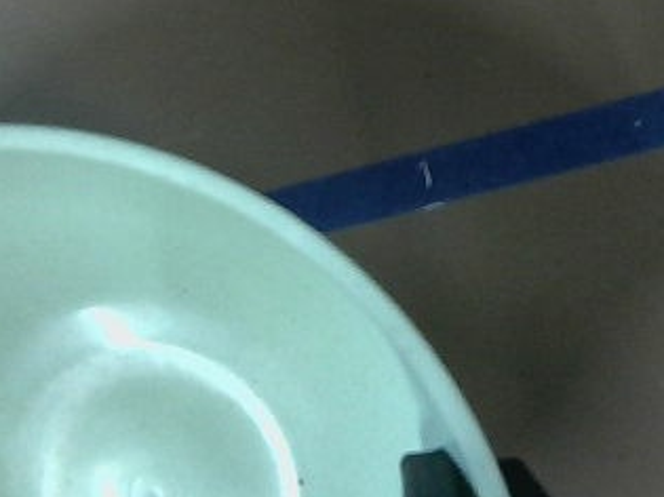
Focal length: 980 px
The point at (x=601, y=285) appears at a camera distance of 17 cm.
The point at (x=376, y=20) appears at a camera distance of 16 cm.
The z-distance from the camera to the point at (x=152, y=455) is 20 cm.
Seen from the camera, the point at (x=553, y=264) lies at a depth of 17 cm.
